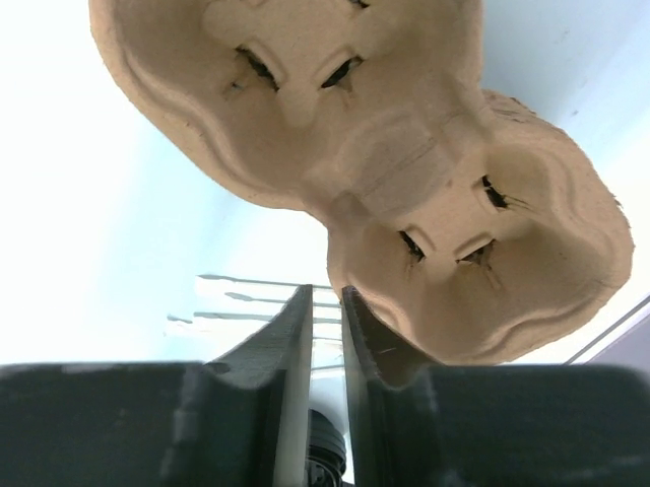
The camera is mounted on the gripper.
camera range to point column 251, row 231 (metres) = 0.279
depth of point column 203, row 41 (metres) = 0.207
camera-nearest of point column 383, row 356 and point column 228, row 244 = point column 383, row 356
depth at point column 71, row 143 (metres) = 0.247
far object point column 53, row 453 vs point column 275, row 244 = point column 275, row 244
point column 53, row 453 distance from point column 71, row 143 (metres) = 0.271
